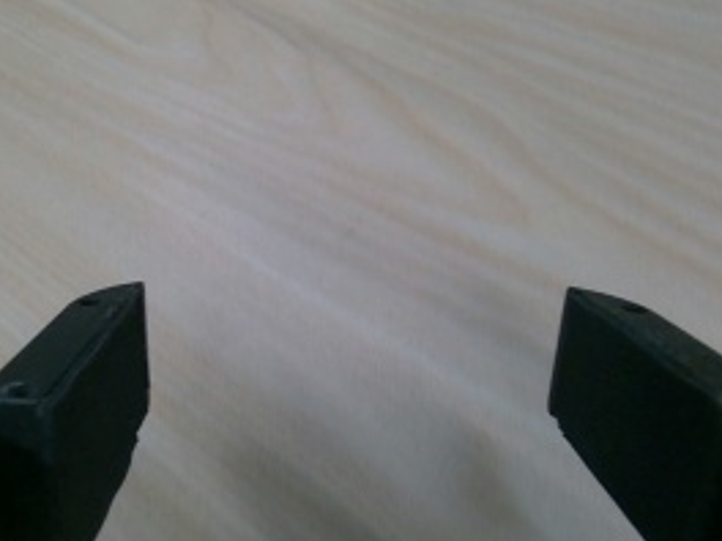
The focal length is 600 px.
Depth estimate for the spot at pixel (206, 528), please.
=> 11.3 centimeters
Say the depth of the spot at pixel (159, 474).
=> 11.7 centimeters
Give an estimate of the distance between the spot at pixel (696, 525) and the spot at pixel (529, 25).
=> 16.2 centimeters
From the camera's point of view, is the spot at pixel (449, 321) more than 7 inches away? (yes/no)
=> no
